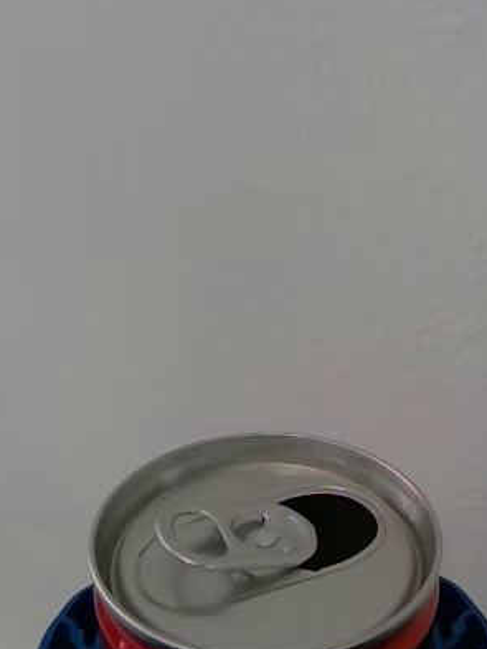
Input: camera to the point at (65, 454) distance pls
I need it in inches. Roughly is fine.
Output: 13
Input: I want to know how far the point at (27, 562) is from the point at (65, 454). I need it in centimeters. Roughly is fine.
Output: 10
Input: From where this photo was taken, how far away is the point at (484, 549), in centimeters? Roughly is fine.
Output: 24
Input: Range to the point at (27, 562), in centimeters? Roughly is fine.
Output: 38
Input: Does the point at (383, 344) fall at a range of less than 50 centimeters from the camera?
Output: Yes
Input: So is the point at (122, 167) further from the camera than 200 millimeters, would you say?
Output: Yes
